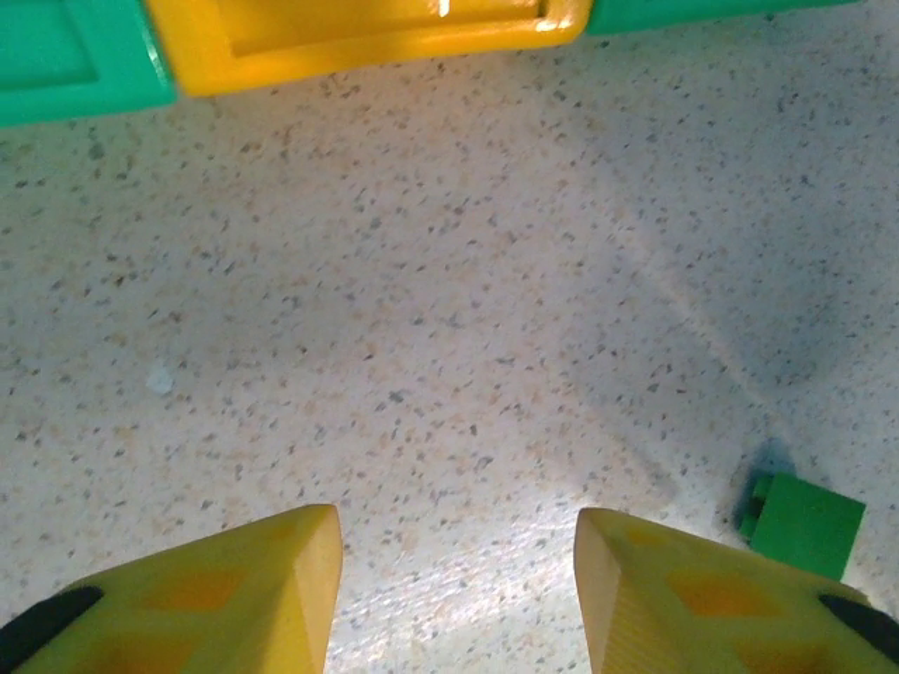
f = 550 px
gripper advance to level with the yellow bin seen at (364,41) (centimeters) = 10.2
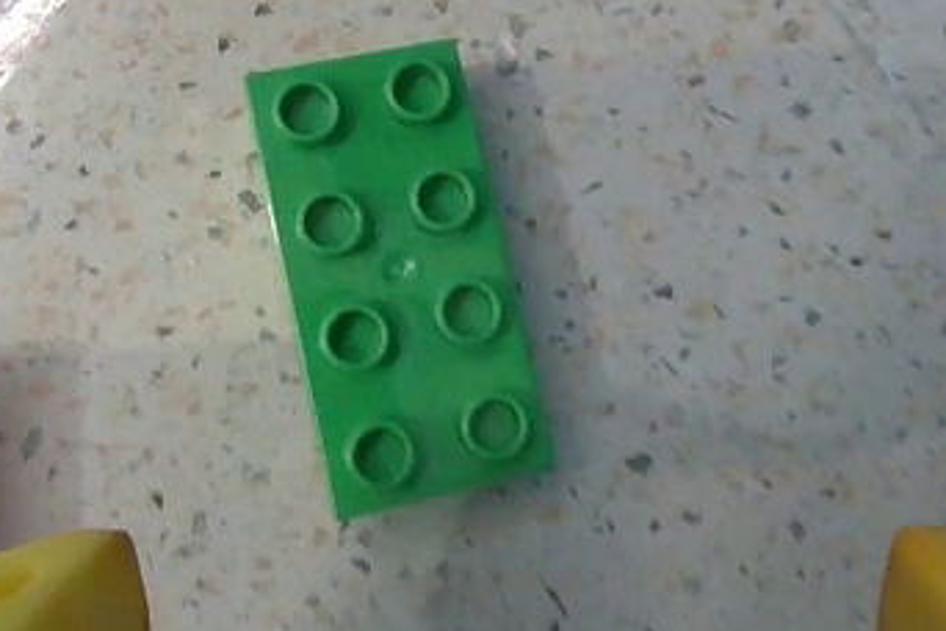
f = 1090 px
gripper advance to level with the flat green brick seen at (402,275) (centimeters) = 6.2
